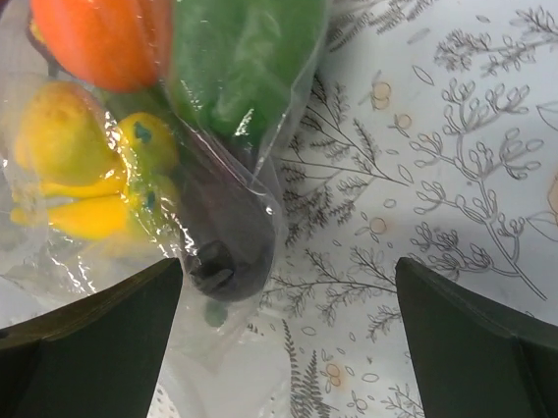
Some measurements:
Q: Find the depth of pixel (33, 340).
Options: 7.0 cm | 10.5 cm
A: 7.0 cm
Q: Depth estimate for pixel (449, 210), please.
Options: 18.1 cm | 8.8 cm
A: 18.1 cm
Q: Please tell me the depth of pixel (161, 85) as seen from the camera.
Options: 18.2 cm | 8.6 cm
A: 18.2 cm
Q: which is nearer, pixel (283, 0) or pixel (296, 193)
Options: pixel (296, 193) | pixel (283, 0)
A: pixel (283, 0)
Q: If I'm looking through this camera, how far away is pixel (5, 346)?
Options: 3.4 cm | 1.8 cm | 12.1 cm | 6.4 cm
A: 6.4 cm
Q: From the camera's point of view, is pixel (418, 349) more than 7.2 cm away?
Options: Yes | No
A: Yes
Q: Between pixel (161, 85) and pixel (418, 349), what's the distance?
Options: 7.5 cm | 32.2 cm | 15.5 cm
A: 15.5 cm
